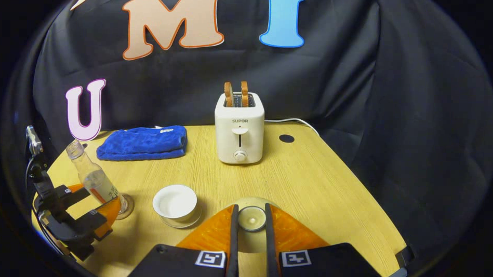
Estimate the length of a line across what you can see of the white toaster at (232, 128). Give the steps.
True size ≈ 11.6 cm
Edge pixels: (215, 128), (263, 128)
Apparent size = 263 - 215 = 48 px
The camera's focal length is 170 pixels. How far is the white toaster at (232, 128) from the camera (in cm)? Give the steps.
Depth = focal length × true size / apparent size = 170 × 11.6 / 48 = 41.1 cm
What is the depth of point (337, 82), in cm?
57.7
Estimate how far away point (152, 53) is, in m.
0.45
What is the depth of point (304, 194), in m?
0.35
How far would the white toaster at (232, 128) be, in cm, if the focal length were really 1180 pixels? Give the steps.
Depth = focal length × true size / apparent size = 1180 × 11.6 / 48 = 285.2 cm
